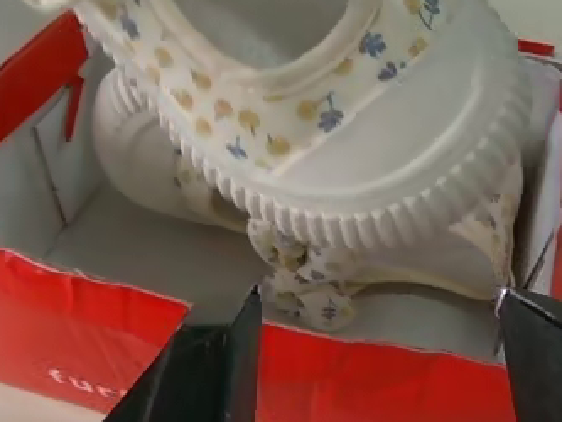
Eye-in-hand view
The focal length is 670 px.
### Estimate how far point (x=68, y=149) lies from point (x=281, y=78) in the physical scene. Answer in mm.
119 millimeters

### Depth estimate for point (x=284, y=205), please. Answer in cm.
17.1 centimeters

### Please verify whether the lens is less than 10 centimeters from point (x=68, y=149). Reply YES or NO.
NO

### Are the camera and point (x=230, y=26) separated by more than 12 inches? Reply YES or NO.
NO

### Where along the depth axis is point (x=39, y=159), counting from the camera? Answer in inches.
9.4 inches

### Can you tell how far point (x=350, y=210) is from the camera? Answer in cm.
16.6 centimeters

